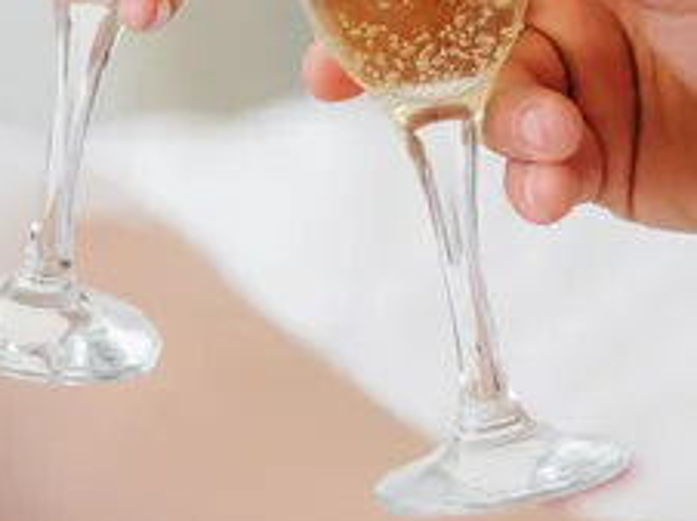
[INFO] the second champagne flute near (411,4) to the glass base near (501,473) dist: 0.118 m.
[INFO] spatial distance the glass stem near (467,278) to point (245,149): 0.414 m.
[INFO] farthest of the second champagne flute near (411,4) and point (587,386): Point (587,386).
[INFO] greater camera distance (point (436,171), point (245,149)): Point (245,149).
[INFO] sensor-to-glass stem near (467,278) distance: 0.835 m.
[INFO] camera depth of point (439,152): 0.826 m.
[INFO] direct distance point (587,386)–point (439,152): 0.271 m.
